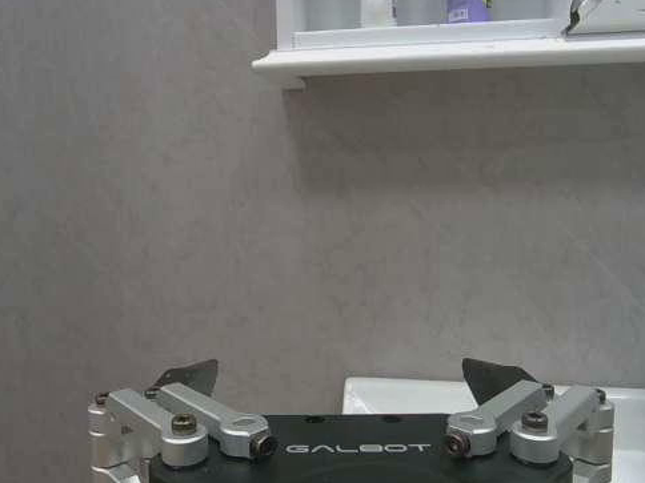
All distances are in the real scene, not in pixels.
Say how far the spot at pixel <425, 204> is from the spot at pixel <471, 73>.
157 millimeters or so.
Could you estimate how far the spot at pixel <207, 230> is from the camera?
That's 680 millimeters.
From where this photo was taken, how far away is the spot at pixel <552, 260>?
I'd say 623 millimeters.
What's the as-the-crow-flies distance from the spot at pixel <503, 222> to the spot at pixel <207, 230>?
approx 368 millimeters
How far into the scene is the spot at pixel <169, 298>, counting from the camera?
About 703 millimeters.
